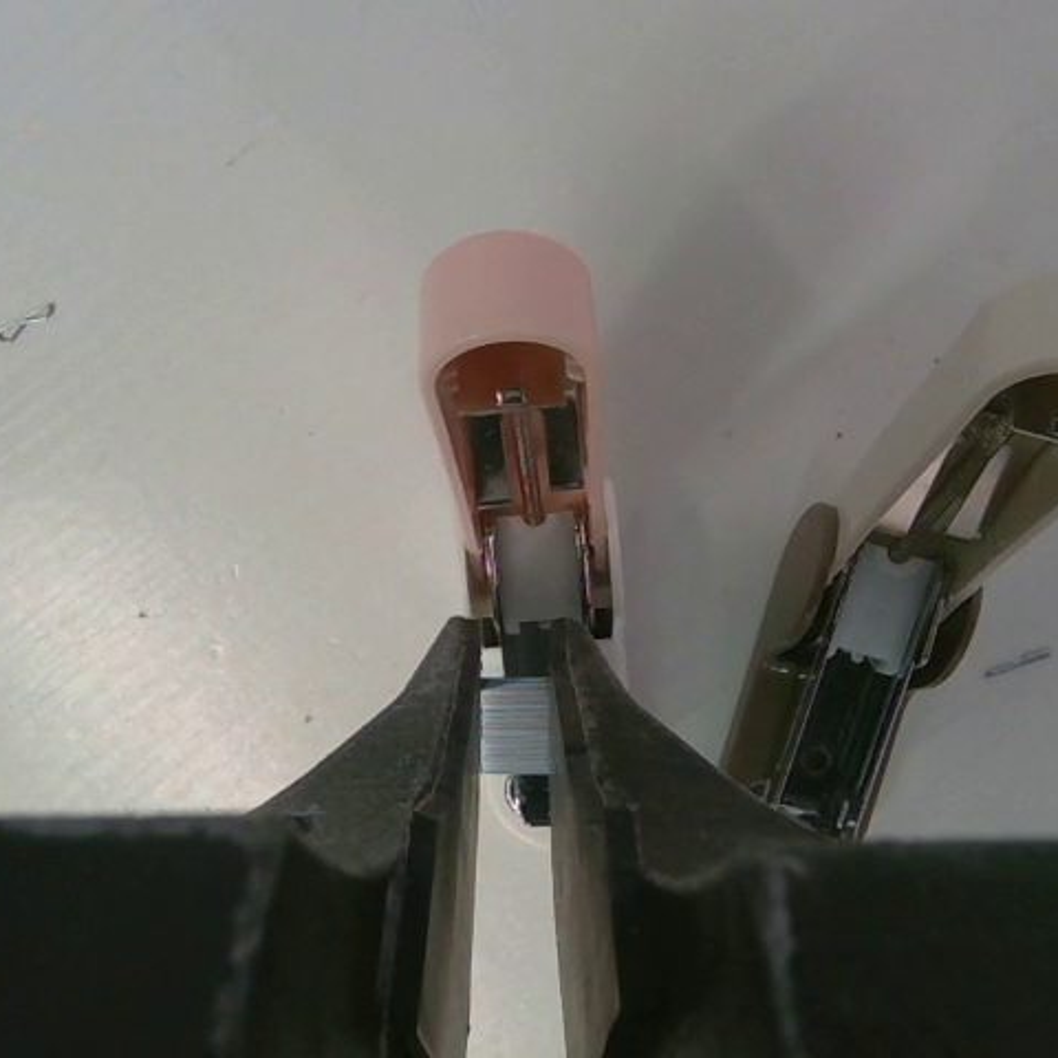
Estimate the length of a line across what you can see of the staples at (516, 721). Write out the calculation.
True size ≈ 1.6 cm
Opposite edges: (516, 679), (516, 774)
Size in the image = 774 − 679 = 95 px
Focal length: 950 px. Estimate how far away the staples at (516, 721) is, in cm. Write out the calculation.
Depth = focal length × true size / size in the image = 950 × 1.6 / 95 = 16.0 cm
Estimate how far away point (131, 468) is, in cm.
17.9
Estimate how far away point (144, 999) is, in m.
0.031
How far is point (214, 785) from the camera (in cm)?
18.1
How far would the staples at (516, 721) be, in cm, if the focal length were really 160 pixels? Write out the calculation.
Depth = focal length × true size / size in the image = 160 × 1.6 / 95 = 2.7 cm
